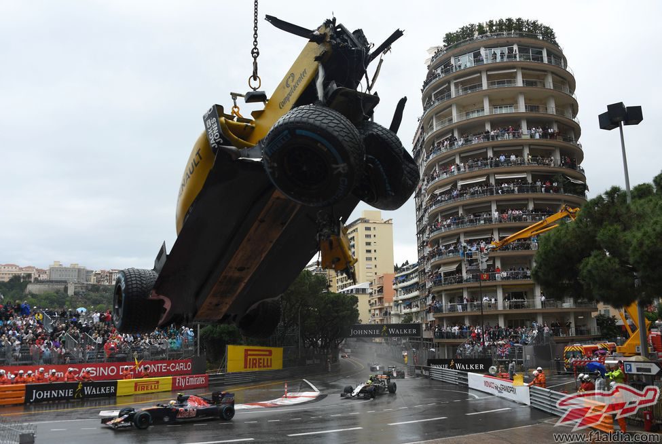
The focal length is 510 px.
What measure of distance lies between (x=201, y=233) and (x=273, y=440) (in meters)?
10.7

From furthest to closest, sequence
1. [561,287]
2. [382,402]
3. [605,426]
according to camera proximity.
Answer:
[382,402] > [561,287] > [605,426]

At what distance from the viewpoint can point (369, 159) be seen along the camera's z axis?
561 centimetres

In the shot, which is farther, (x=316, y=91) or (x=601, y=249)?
(x=601, y=249)

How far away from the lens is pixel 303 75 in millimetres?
5250

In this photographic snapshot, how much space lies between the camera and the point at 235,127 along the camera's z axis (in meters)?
6.05

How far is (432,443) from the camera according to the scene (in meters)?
14.5

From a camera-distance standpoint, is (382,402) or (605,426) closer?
(605,426)

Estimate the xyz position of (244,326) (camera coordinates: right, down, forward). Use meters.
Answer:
(-1.50, 1.81, 8.87)

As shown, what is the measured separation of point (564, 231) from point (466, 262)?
3344 cm

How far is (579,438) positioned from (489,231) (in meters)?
37.8

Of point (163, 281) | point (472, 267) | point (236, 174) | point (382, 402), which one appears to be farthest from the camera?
point (472, 267)

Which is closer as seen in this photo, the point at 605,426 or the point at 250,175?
the point at 250,175

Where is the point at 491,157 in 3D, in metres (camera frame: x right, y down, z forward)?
(16.28, -6.56, 52.09)

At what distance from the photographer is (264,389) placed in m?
34.2

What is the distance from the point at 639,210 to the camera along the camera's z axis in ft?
51.2

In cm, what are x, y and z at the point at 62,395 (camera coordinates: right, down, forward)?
(-1395, 900, 2670)

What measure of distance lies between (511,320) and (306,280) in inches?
822

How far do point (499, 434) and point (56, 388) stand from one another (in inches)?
869

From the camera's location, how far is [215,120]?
18.9 feet

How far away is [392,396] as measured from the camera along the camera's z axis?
1096 inches

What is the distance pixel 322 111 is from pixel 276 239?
253 cm

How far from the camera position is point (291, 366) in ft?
156
